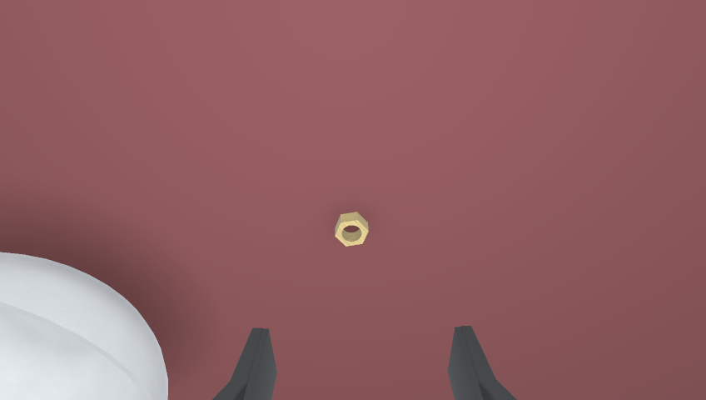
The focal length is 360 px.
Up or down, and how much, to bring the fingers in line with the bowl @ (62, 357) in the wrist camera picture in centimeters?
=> Down 10.6 cm
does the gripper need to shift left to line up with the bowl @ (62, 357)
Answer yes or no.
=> Yes
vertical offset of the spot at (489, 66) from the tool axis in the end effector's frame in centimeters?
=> Up 8.1 cm
